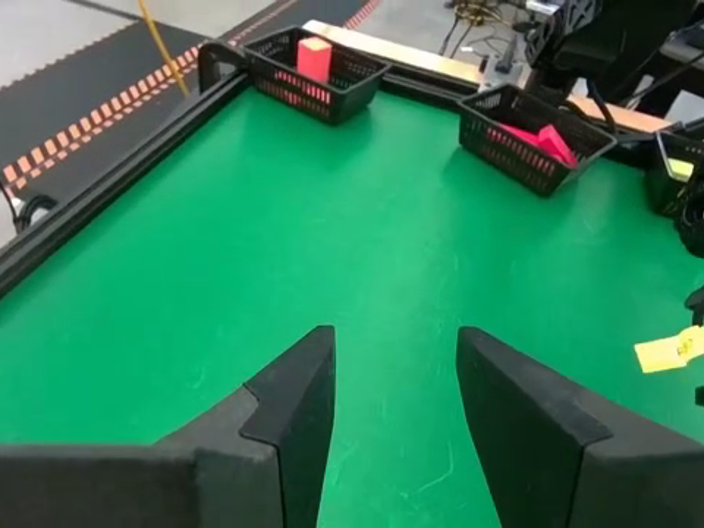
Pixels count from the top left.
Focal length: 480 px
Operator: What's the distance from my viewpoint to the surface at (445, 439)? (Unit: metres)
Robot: 0.315
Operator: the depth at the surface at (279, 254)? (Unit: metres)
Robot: 0.413
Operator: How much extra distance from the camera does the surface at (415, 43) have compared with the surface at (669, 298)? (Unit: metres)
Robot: 2.467
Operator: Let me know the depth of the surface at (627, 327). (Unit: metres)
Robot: 0.409
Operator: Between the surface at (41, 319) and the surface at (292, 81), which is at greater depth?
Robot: surface at (292, 81)
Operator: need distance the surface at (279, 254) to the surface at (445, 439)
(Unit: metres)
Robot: 0.202
